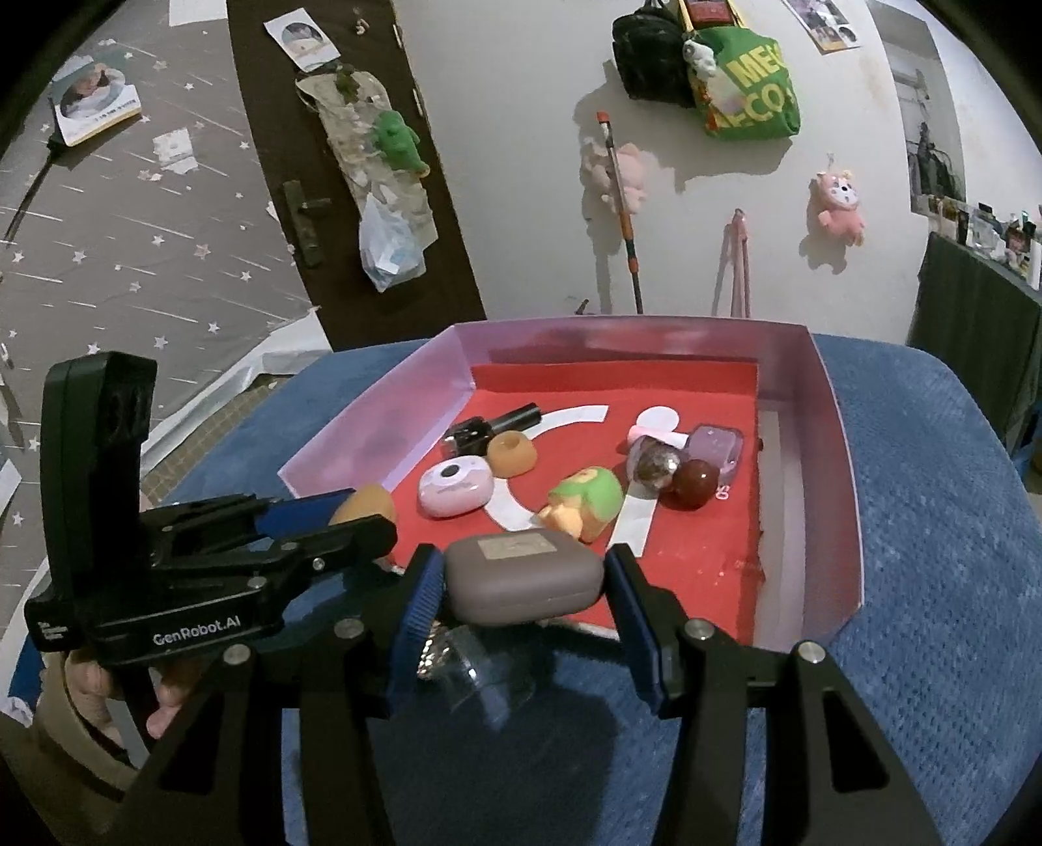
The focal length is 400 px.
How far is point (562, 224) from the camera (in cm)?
128.9
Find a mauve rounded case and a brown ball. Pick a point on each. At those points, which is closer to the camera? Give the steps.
Mauve rounded case: at (533, 574), depth ≈ 10.7 cm
Brown ball: at (696, 480), depth ≈ 20.8 cm
Depths: 10.7 < 20.8
Answer: mauve rounded case
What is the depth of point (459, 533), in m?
0.248
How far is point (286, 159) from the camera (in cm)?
70.0
